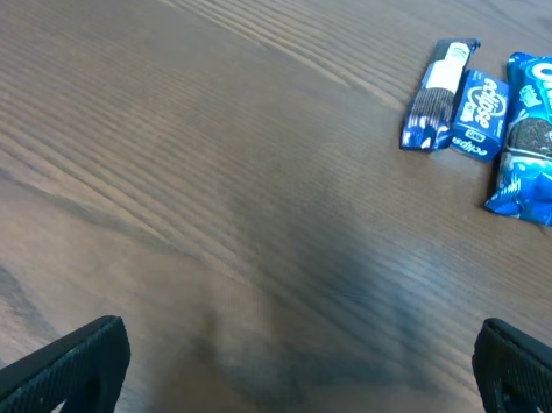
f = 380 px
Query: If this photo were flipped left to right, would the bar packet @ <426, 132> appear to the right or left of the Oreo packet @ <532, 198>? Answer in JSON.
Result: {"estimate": "right"}
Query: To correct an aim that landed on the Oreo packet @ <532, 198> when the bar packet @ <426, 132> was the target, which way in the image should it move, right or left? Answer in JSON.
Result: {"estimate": "left"}
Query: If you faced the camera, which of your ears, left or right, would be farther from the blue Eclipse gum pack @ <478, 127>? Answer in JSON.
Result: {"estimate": "right"}
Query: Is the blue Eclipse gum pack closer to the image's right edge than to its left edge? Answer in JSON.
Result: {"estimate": "yes"}
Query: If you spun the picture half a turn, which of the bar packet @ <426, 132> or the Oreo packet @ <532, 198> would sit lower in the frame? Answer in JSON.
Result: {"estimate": "the bar packet"}
